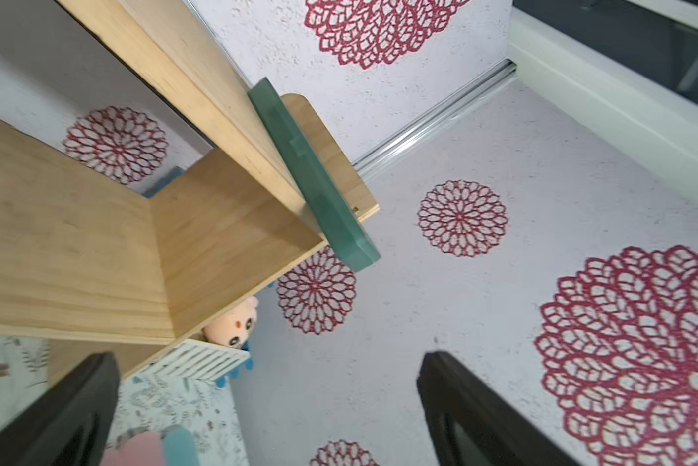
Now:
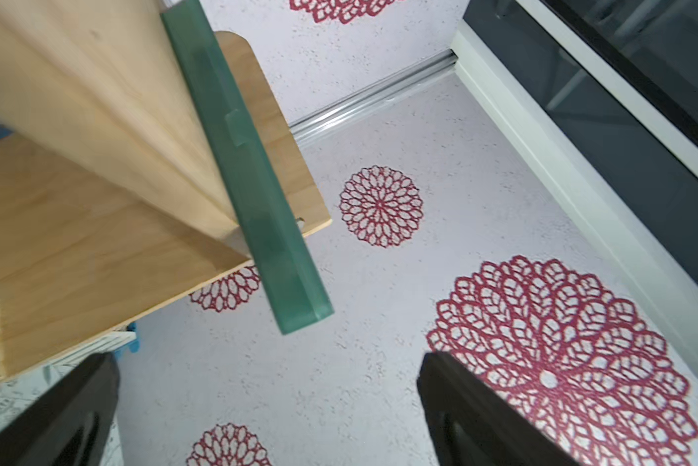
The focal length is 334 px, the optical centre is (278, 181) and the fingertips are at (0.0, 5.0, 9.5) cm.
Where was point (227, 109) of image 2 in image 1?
[291, 137]
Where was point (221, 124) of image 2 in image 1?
[288, 146]
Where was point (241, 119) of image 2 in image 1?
[300, 141]
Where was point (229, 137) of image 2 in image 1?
[293, 152]
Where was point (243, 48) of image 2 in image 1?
[302, 102]
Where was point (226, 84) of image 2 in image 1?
[289, 124]
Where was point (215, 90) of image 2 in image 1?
[282, 128]
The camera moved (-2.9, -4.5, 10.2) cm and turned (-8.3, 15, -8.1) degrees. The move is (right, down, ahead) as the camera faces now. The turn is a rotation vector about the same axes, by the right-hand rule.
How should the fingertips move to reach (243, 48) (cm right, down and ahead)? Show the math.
Match in image 1: (302, 102)
Lens distortion: small, but non-square pixels can throw off triangulation
Estimated depth ≈ 29.7 cm
Right of the camera ≈ -3.1 cm
Down from the camera ≈ -11.1 cm
From the fingertips = (right, down, depth) − fingertips = (-3.1, -11.1, 29.7) − (0.0, 5.0, 9.5) = (-3.1, -16.1, 20.2) cm
Between the fingers? no
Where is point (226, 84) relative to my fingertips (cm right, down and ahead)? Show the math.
Match in image 1: (289, 124)
Lens distortion: small
Corrected for the turn = (289, 124) rotated by (8.3, -15, 8.1) degrees = (211, 66)
Shift in y = 66 − 84 = -18 px
Pixels from centre = 66 − 181 = -115 px
Depth = (focal length × move down − pixels from centre × move ahead) ÷ shift = (334 × (-4.5) − (-115) × 10.2) ÷ (-18) = (-1503 − (-1173)) ÷ (-18) = -330 ÷ (-18) = 18.3 cm
Right of the camera ≈ -2.9 cm
Down from the camera ≈ -5.0 cm
From the fingertips = (right, down, depth) − fingertips = (-2.9, -5.0, 18.3) − (0.0, 5.0, 9.5) = (-2.9, -10.0, 8.8) cm
Between the fingers? no
